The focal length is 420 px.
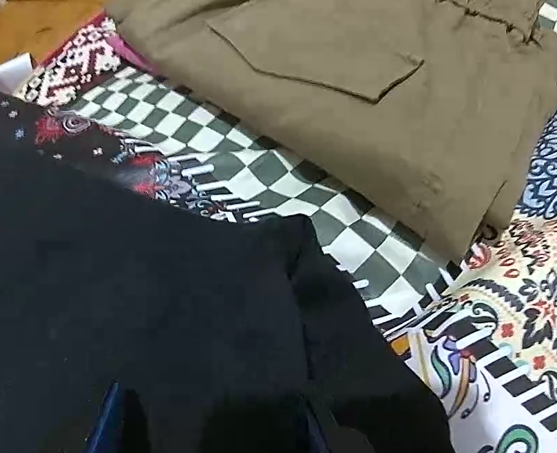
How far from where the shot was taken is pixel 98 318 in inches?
5.11

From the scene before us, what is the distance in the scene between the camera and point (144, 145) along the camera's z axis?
0.213 metres

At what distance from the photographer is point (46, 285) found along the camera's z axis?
0.141m

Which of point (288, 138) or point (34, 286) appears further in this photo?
point (288, 138)

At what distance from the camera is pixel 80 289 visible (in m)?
0.137

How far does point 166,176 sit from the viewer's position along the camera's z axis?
7.77 inches

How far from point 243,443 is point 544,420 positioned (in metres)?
0.102

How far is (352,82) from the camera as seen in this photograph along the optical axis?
19.2 centimetres

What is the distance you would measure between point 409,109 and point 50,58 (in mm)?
301

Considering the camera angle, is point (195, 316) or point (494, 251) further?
point (494, 251)

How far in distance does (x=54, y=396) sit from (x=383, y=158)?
158 mm

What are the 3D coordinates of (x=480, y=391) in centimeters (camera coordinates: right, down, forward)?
(7.0, 5.1, 12.4)

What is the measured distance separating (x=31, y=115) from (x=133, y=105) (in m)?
0.066

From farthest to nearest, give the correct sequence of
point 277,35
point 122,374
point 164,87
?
point 164,87, point 277,35, point 122,374

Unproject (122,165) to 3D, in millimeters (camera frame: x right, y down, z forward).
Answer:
(-76, -32, 200)

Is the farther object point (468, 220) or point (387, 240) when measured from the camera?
point (387, 240)

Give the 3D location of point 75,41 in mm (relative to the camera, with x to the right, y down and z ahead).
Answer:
(-166, -169, 318)

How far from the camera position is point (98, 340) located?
0.125 m

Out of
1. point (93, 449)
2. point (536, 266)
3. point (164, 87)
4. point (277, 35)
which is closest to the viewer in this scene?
point (93, 449)

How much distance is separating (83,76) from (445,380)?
0.308 m

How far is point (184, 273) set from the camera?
0.444 feet

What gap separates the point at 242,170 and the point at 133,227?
7.1cm

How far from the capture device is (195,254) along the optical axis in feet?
0.460
